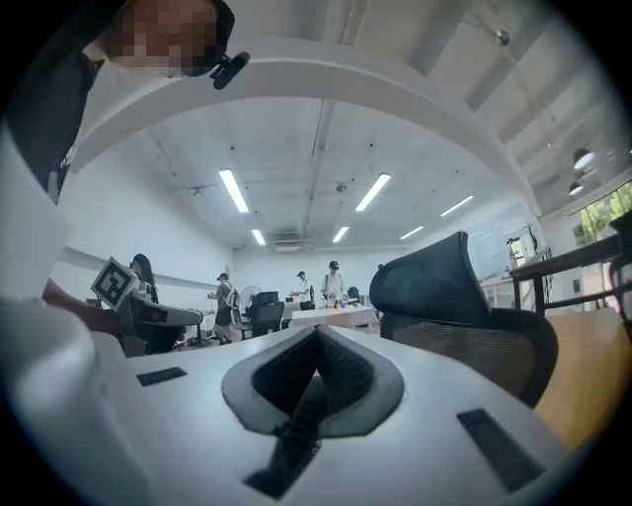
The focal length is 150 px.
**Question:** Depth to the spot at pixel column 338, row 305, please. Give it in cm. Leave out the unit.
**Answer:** 261.2

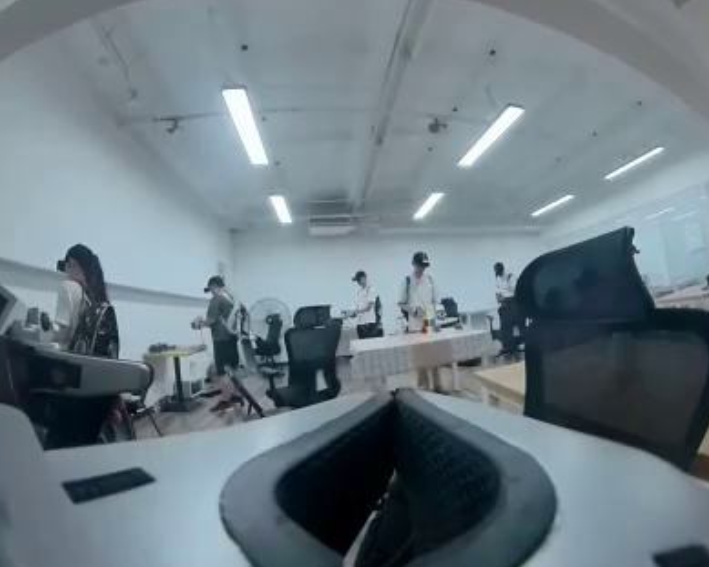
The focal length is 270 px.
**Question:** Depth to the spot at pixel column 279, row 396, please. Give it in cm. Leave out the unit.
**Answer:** 213.1

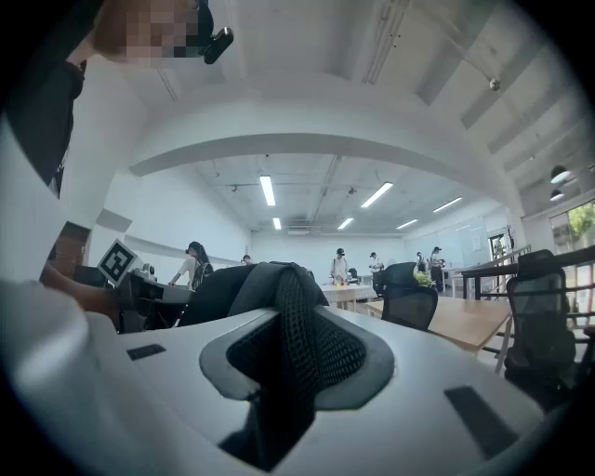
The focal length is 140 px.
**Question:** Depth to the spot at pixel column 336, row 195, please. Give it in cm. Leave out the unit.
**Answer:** 468.9

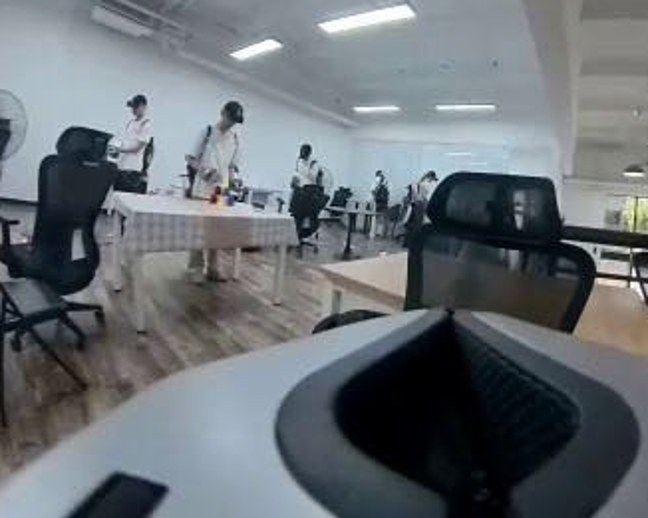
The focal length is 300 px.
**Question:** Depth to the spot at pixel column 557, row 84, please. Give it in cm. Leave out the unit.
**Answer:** 160.3

